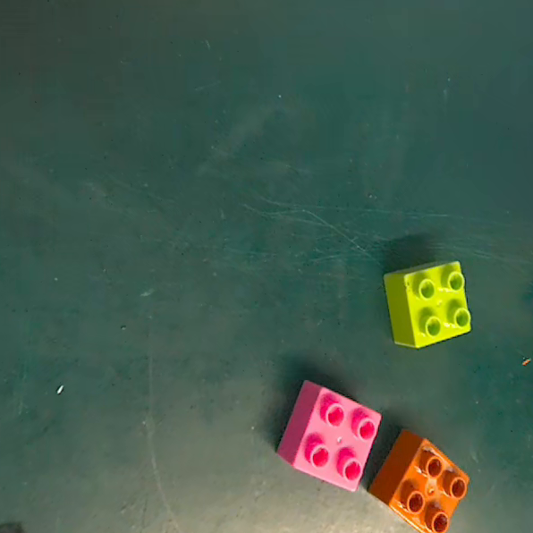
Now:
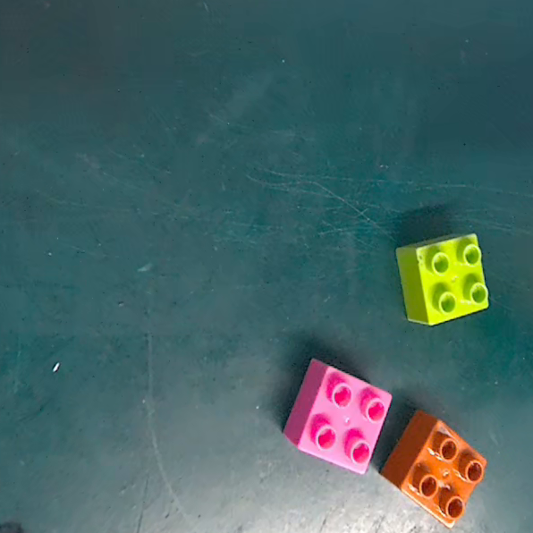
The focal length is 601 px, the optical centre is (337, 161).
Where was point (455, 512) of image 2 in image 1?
[440, 528]
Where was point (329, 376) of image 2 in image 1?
[322, 396]
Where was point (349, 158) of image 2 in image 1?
[340, 188]
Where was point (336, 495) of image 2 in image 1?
[327, 513]
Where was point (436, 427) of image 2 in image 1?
[422, 445]
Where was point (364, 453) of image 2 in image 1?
[355, 471]
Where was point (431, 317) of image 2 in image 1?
[417, 340]
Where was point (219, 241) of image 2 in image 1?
[218, 267]
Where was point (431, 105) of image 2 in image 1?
[416, 139]
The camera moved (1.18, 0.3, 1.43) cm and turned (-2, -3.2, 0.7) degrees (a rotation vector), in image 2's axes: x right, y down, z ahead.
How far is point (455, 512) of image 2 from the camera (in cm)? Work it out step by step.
Match in image 1: (440, 528)
Lens distortion: small, but non-square pixels can throw off triangulation
Depth ≈ 25.4 cm
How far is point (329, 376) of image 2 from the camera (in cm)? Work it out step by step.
Match in image 1: (322, 396)
Lens distortion: small, but non-square pixels can throw off triangulation
Depth ≈ 23.3 cm
